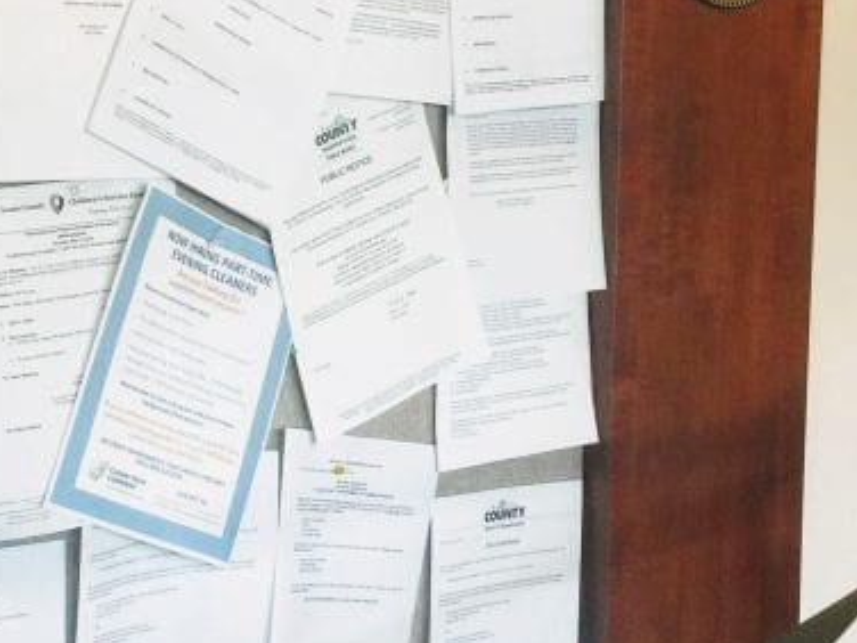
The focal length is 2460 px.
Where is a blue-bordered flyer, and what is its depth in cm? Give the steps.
Pixel: (174, 386)
Endpoints: (147, 539), (208, 213)
Size in pixels = √((208 − 147)² + (539 − 213)²) = 332 px
Physical size ≈ 26.6 cm
Depth = focal length × physical size ÷ size in pixels = 2460 × 26.6 ÷ 332 = 197.1 cm
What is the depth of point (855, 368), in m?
2.663
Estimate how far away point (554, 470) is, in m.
2.211
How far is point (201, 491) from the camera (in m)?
1.985
